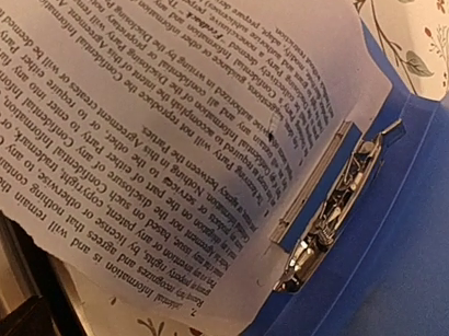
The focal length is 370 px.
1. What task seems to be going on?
Handling papers in a folder
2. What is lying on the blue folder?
Paper
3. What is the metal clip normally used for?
It holds sheets of paper in place in a folder.
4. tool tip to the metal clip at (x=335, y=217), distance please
3.3 inches
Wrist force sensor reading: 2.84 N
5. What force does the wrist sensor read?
2.84 N
